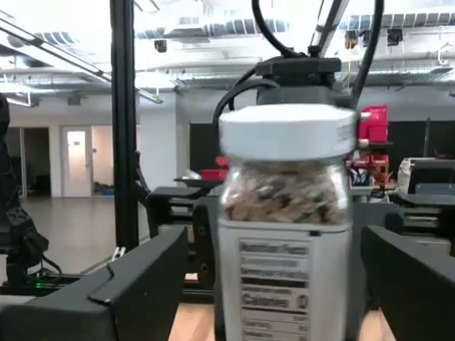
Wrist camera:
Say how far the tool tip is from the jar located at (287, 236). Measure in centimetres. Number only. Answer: 1.0
